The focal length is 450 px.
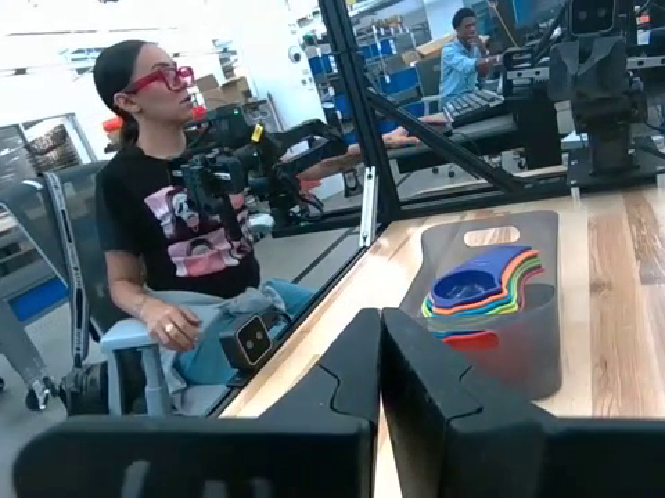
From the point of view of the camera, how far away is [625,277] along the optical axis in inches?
16.86

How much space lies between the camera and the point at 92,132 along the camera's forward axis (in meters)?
4.033

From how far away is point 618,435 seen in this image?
0.033 meters

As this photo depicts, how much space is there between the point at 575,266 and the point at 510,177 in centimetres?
27.4

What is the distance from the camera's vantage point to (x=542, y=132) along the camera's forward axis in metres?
0.969

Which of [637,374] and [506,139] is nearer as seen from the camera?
[637,374]

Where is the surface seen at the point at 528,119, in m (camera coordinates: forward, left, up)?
(0.985, -0.435, 0.287)

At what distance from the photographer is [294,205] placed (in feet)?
3.181

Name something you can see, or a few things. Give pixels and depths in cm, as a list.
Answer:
- basket [541, 352]: 31.4 cm

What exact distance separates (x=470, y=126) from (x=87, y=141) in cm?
389.8

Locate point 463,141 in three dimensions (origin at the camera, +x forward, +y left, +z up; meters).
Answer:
(1.043, -0.306, 0.251)

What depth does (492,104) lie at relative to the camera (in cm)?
106.3

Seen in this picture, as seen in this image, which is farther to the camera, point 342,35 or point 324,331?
point 342,35

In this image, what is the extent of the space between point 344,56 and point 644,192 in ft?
1.578

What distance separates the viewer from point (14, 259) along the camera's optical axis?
2.388 metres

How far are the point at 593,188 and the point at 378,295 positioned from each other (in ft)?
1.188

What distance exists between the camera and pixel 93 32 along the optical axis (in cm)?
396.9

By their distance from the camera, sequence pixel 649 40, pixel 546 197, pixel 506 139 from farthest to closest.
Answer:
pixel 506 139, pixel 546 197, pixel 649 40
